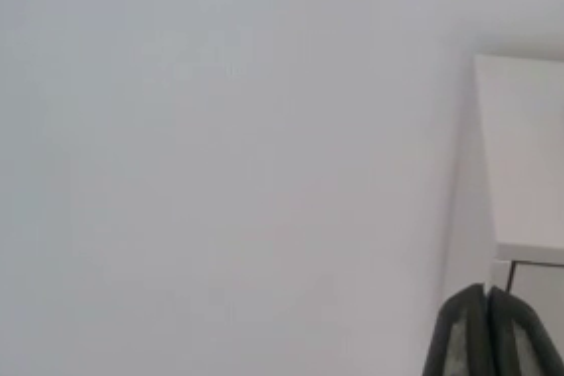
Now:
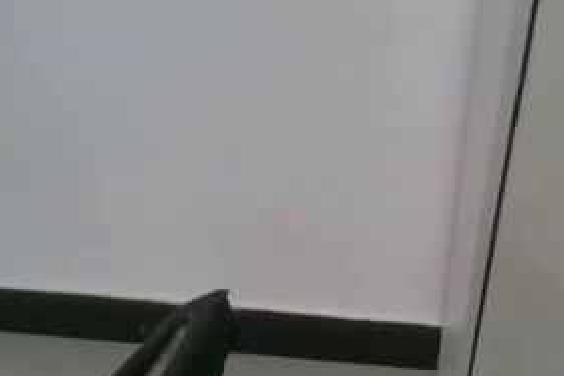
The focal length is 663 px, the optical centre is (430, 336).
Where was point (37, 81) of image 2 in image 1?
out of view
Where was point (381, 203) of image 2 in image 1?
out of view
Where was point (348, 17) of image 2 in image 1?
[327, 345]
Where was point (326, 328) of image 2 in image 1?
out of view
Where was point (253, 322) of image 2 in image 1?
out of view
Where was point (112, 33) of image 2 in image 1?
[126, 351]
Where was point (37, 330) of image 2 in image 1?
out of view
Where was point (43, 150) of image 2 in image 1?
out of view
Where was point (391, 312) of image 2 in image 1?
out of view
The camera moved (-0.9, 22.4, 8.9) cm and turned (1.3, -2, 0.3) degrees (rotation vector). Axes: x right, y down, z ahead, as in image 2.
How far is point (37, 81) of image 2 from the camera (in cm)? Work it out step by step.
Match in image 1: out of view, so can't triangulate
Depth ≈ 45.3 cm
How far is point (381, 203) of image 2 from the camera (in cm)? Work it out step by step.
Match in image 1: out of view, so can't triangulate
Depth ≈ 50.7 cm
